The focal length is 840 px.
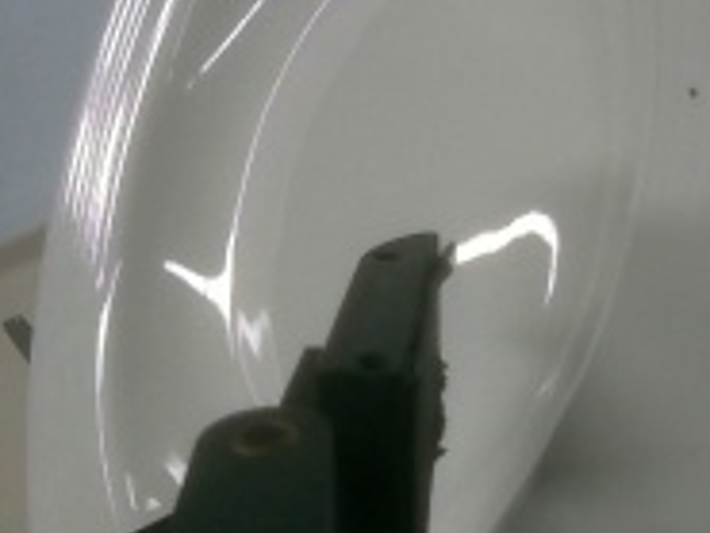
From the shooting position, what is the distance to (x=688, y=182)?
81 mm

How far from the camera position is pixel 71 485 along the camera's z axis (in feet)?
0.661

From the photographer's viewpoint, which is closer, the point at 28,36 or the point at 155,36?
the point at 155,36

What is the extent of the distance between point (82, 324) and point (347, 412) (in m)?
0.156

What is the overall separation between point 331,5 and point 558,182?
84 millimetres

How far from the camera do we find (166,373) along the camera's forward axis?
0.656 ft

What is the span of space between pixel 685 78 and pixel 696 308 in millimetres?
24

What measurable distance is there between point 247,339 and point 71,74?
258 millimetres

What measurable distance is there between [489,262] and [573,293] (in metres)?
0.022

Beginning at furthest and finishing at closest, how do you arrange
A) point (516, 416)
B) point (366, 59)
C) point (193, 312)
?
point (193, 312) → point (366, 59) → point (516, 416)

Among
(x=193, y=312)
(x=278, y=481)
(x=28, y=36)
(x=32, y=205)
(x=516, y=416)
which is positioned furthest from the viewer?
(x=28, y=36)

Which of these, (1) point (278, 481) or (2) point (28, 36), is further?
(2) point (28, 36)

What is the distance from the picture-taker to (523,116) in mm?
140

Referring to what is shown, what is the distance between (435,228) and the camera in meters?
0.157

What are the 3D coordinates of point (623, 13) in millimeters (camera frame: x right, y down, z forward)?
(40, -38, 118)

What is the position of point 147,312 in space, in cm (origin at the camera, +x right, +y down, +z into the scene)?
(-4.8, 1.1, 20.8)

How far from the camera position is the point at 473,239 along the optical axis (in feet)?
0.483

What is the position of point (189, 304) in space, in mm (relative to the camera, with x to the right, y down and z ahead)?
(-38, 9, 205)

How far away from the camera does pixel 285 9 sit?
0.197 meters

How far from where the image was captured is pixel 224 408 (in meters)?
0.190

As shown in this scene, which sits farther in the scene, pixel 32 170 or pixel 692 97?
pixel 32 170

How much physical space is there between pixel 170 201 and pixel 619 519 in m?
0.153

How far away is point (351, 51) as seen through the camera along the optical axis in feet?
0.612
